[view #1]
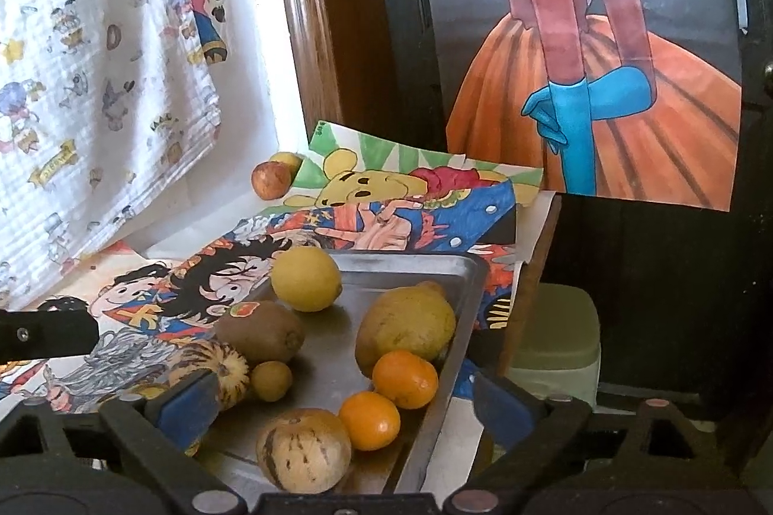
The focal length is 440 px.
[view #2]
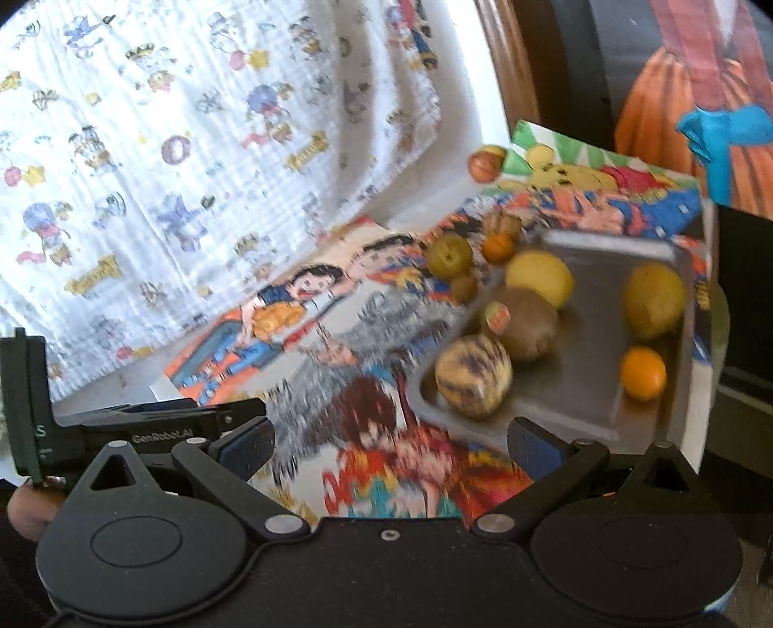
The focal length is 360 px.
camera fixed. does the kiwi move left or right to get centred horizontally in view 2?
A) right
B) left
B)
